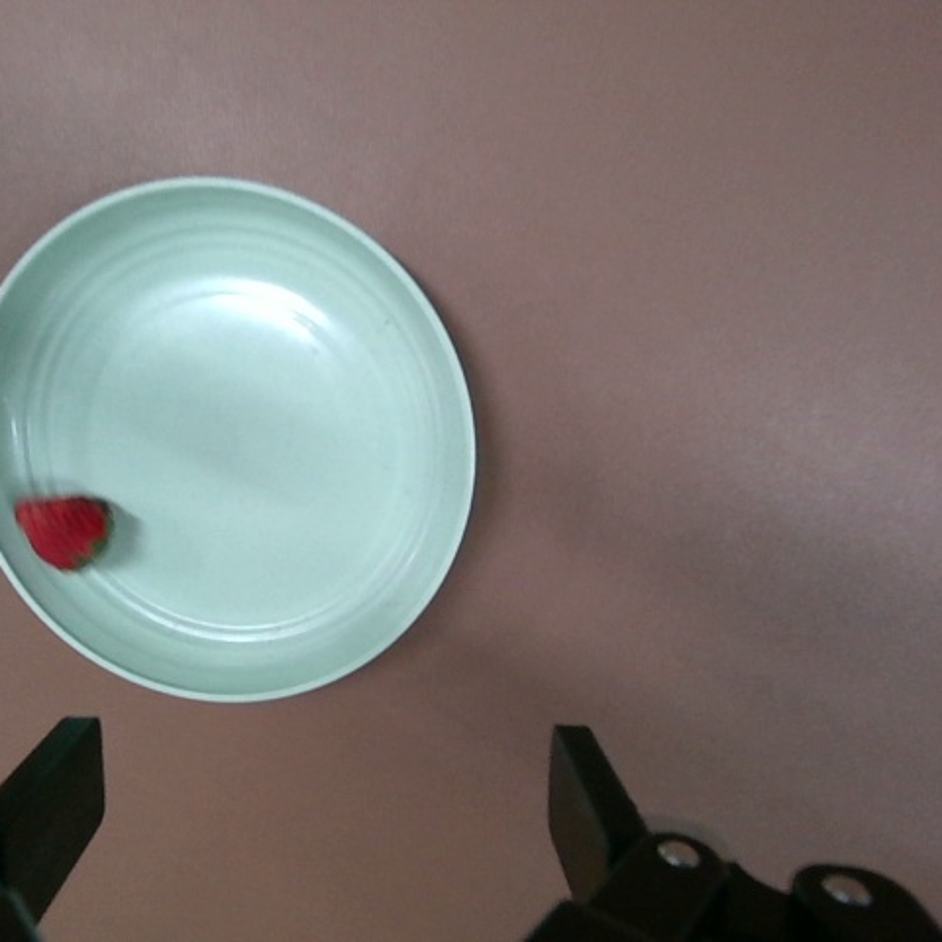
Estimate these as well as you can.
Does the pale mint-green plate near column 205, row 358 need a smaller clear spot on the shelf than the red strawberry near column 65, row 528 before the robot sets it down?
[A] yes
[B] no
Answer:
[B] no
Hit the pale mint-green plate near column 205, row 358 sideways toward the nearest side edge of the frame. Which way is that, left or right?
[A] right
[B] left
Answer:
[B] left
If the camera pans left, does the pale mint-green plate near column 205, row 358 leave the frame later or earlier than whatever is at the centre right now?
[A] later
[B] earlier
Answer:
[A] later
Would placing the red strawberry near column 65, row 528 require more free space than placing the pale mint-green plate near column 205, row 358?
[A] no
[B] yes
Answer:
[A] no
